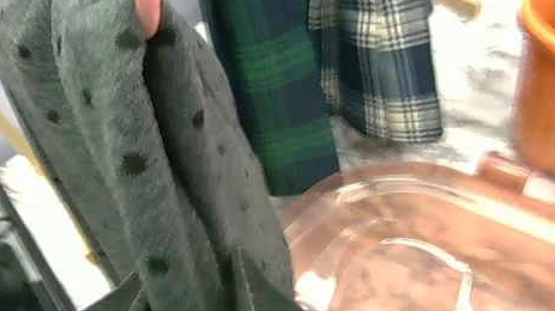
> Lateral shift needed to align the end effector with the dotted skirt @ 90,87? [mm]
Left 21 millimetres.
